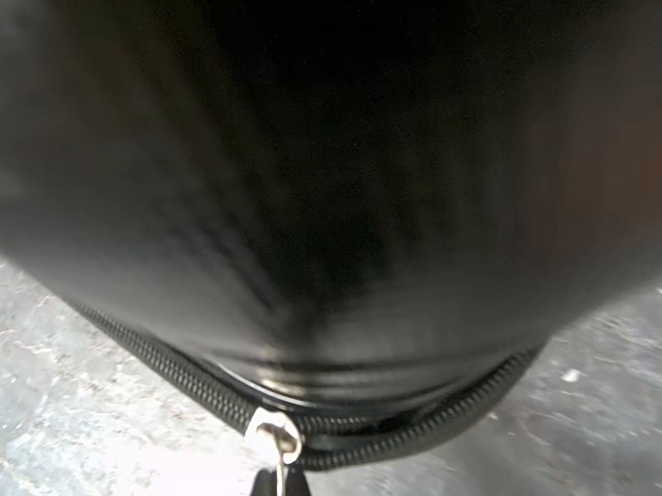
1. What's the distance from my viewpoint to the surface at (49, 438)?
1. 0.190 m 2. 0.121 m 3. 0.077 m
1
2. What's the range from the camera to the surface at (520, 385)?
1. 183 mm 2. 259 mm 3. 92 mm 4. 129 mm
1
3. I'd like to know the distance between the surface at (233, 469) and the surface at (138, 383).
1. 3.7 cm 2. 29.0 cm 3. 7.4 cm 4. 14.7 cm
3
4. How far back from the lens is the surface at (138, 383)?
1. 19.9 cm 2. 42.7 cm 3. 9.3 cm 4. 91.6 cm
1
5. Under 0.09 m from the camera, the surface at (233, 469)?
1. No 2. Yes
1
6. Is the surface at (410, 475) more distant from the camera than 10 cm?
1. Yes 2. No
1
